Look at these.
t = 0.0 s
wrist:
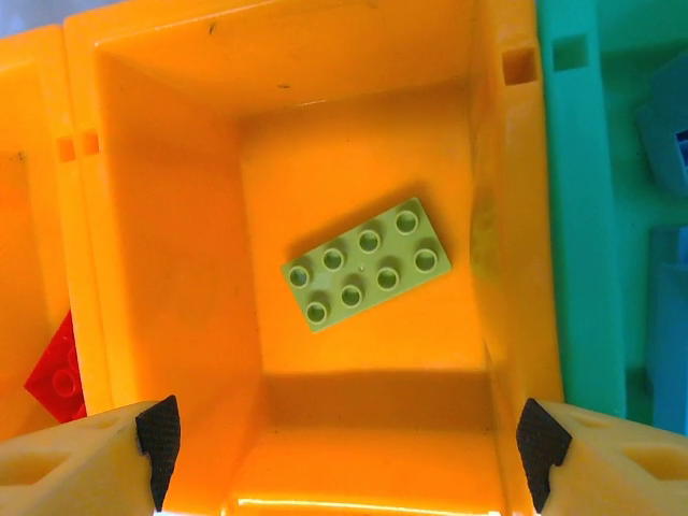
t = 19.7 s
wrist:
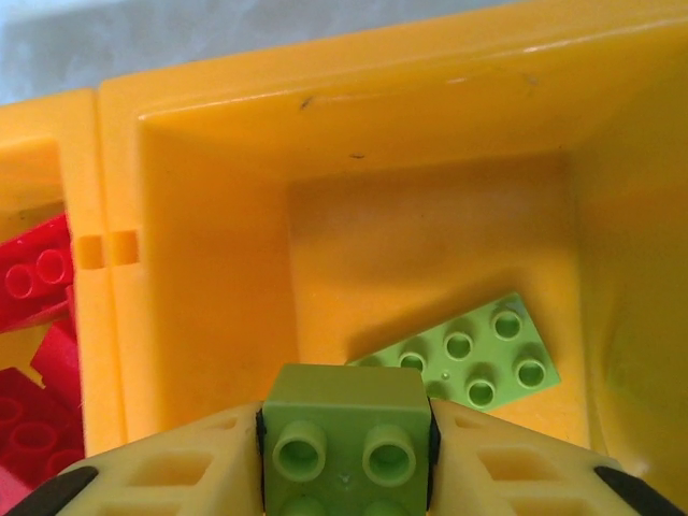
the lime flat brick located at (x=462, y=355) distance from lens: 138 millimetres
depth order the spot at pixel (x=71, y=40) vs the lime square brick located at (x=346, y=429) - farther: the spot at pixel (x=71, y=40)
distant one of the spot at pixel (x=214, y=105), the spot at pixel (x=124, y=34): the spot at pixel (x=124, y=34)
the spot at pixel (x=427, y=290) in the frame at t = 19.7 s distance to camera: 148 millimetres
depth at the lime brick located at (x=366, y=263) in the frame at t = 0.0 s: 173 millimetres
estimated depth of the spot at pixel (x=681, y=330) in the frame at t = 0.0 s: 133 millimetres
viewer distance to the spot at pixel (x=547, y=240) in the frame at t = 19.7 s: 138 millimetres
